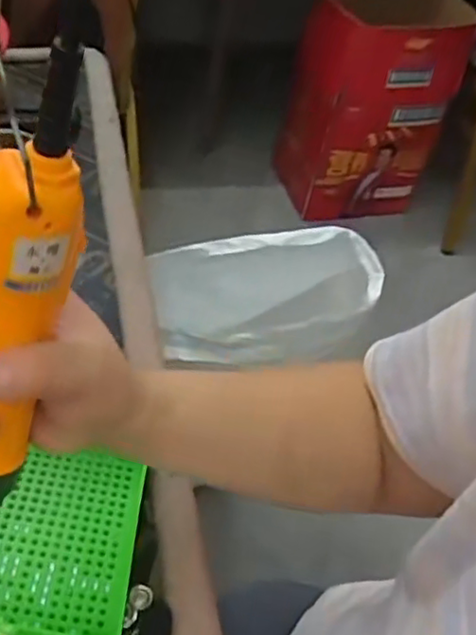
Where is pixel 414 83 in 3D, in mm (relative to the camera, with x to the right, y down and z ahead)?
(507, -683, 2031)

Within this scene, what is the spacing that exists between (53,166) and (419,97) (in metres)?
2.050

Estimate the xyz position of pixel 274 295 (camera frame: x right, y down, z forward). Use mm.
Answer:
(45, -26, 862)

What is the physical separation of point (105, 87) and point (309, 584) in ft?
2.021

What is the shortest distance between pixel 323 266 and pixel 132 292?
332 millimetres

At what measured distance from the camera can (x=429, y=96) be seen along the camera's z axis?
6.827 feet

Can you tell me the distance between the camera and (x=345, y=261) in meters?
0.822

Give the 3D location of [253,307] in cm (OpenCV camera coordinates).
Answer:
(1.7, -1.2, 87.4)

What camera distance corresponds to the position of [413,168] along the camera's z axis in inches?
86.47

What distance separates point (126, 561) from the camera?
368 millimetres

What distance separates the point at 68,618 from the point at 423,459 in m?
0.214

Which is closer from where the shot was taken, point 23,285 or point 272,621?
point 23,285

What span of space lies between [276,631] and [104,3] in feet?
4.012

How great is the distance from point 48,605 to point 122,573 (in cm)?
4.6

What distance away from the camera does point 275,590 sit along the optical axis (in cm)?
59.1

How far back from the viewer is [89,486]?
0.398 m

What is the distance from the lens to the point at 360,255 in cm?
80.6

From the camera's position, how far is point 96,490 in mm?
398

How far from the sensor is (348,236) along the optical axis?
0.789 m
